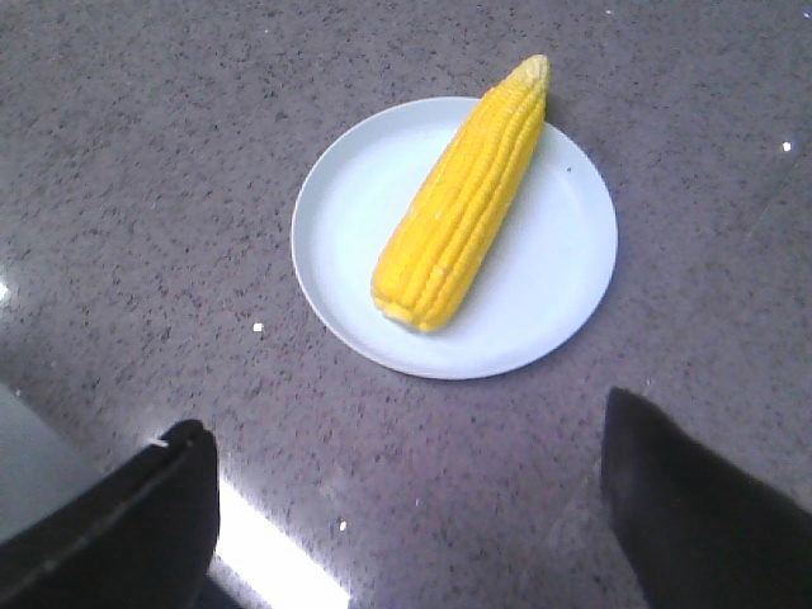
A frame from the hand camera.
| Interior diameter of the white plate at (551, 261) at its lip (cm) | 17.5 |
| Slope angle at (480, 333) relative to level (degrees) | 12 |
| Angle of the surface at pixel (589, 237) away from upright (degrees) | 51 |
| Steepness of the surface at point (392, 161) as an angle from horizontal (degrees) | 11 |
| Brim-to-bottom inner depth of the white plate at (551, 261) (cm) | 1.8 |
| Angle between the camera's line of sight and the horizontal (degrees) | 68 |
